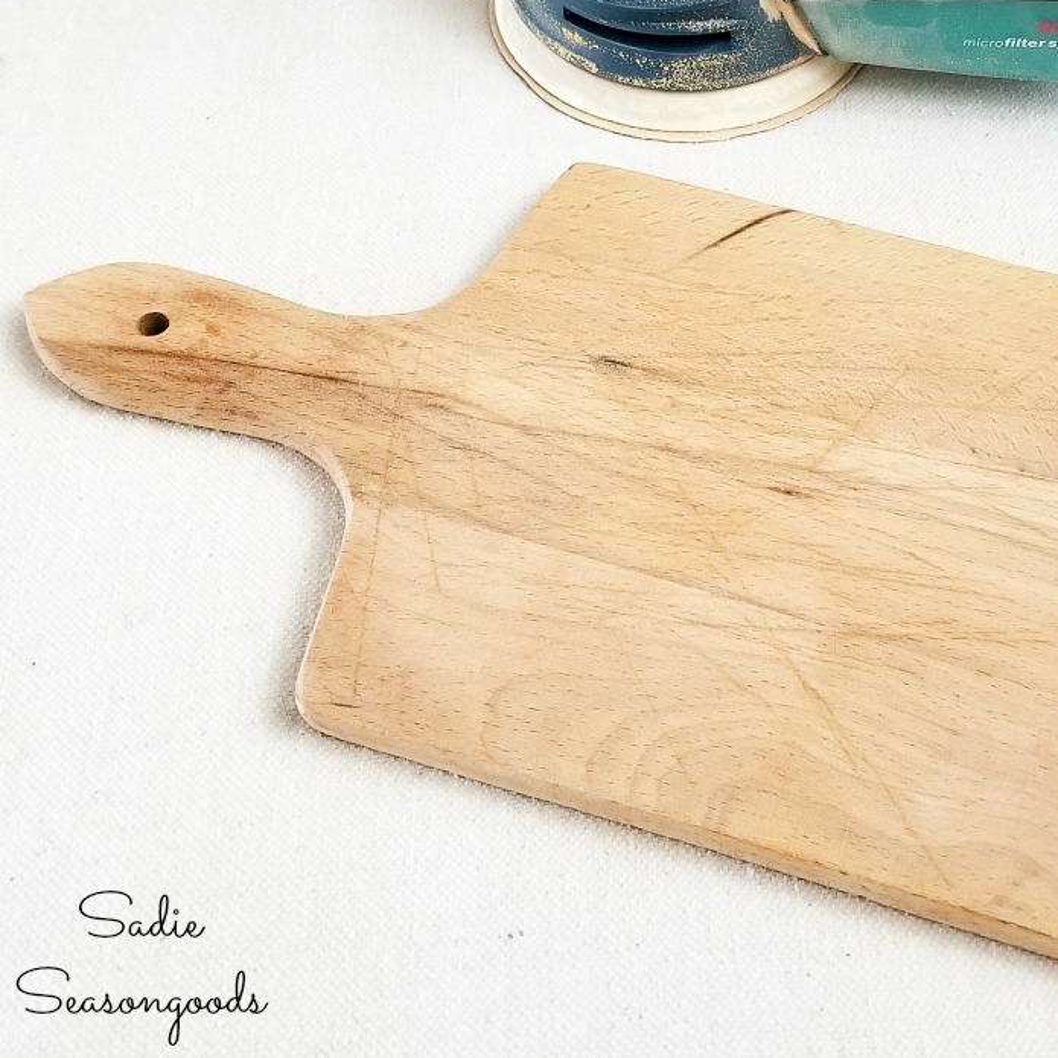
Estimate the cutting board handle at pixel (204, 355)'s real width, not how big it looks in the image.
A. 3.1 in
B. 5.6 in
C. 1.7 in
C. 1.7 in
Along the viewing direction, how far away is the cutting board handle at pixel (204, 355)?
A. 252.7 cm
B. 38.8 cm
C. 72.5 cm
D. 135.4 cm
C. 72.5 cm
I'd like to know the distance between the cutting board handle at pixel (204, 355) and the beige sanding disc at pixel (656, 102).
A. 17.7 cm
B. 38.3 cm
A. 17.7 cm
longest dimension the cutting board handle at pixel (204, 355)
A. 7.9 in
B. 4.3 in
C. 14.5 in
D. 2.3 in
B. 4.3 in
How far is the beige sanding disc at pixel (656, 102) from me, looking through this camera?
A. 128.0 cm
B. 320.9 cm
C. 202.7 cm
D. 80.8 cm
D. 80.8 cm
